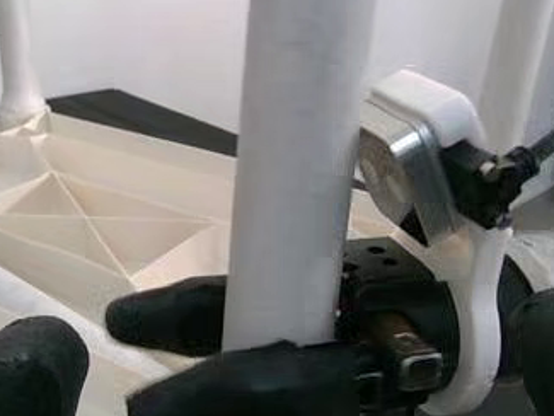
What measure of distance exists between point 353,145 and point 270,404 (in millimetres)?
77

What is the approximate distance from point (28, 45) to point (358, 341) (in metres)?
0.582

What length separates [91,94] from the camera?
88.1 centimetres

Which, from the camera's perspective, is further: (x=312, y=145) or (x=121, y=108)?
(x=121, y=108)

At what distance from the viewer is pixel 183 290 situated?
24.6 centimetres

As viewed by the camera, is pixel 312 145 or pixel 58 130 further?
pixel 58 130

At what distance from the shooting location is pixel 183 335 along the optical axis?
24.5 cm

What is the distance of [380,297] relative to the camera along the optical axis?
224 millimetres

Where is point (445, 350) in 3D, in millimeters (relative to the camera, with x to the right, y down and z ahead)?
(53, 45, 217)

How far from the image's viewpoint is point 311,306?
0.206 metres

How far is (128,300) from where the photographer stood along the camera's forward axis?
0.818ft

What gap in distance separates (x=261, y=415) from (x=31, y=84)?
1.884ft

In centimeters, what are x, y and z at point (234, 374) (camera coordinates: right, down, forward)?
(-1.2, 4.9, 19.9)

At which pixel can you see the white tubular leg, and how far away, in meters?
(294,188), 0.192 meters

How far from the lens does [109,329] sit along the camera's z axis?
24.8 centimetres

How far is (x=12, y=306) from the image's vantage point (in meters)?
0.372

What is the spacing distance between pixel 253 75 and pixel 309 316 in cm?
7.2
